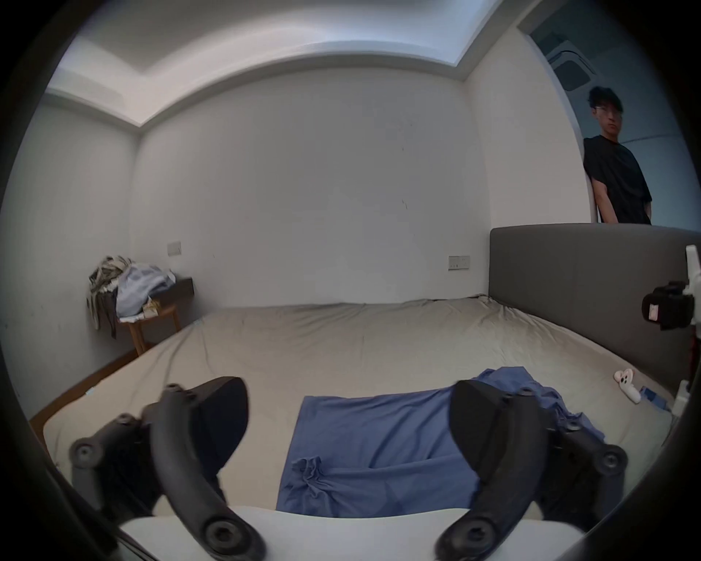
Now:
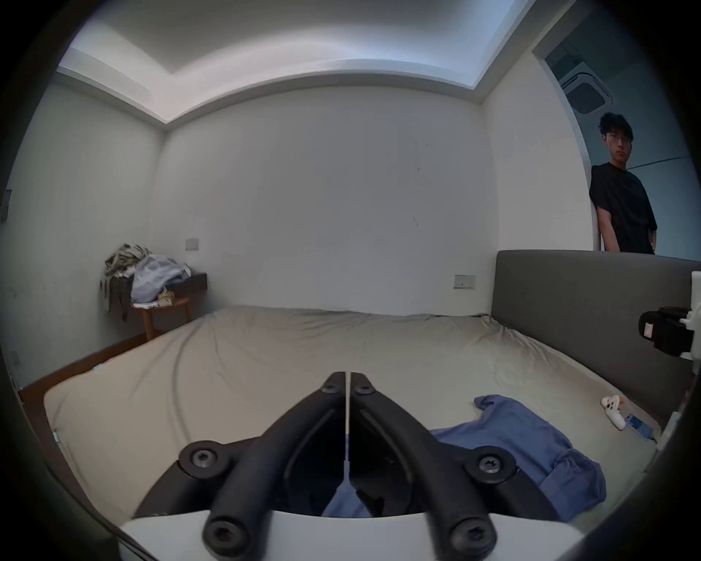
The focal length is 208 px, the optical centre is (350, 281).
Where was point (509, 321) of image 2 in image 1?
[508, 300]
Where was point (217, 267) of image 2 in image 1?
[202, 270]
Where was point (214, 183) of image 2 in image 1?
[192, 184]
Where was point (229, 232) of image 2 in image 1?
[211, 232]
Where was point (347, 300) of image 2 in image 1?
[340, 291]
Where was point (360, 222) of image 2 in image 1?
[346, 209]
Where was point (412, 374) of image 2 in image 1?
[417, 365]
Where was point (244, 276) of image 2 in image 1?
[230, 277]
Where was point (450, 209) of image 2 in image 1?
[439, 190]
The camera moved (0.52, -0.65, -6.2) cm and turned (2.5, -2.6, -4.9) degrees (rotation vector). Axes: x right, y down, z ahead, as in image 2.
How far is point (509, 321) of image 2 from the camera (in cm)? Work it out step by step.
Match in image 1: (508, 300)
Lens distortion: too large to triangulate
Depth ≈ 109.2 cm
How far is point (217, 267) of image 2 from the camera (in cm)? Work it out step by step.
Match in image 1: (202, 270)
Lens distortion: too large to triangulate
Depth ≈ 144.6 cm
